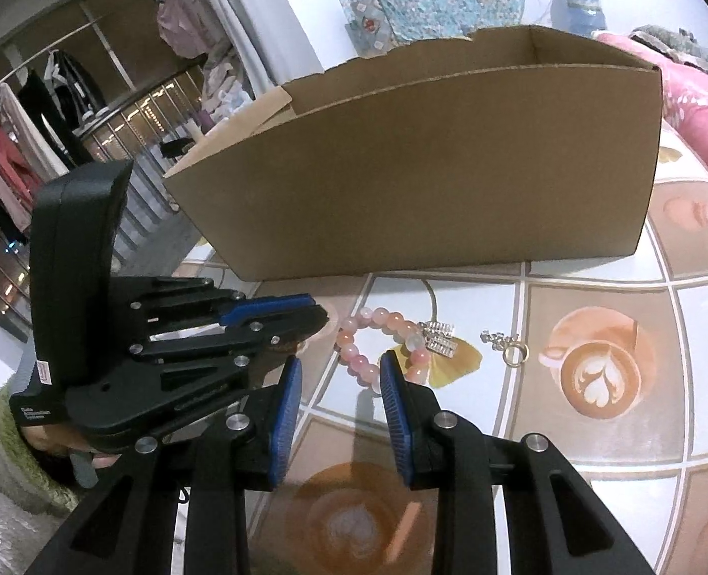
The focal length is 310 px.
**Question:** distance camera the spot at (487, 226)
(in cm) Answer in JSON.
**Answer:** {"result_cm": 14.9}

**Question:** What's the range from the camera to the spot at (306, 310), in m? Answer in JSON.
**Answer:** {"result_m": 0.177}

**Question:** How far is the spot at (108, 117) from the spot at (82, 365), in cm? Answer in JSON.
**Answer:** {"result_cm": 260.1}

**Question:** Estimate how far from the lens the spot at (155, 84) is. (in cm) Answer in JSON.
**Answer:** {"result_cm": 177.0}

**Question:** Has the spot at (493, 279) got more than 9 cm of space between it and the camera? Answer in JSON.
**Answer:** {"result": true}

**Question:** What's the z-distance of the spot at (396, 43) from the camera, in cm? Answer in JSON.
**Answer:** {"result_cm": 150.4}

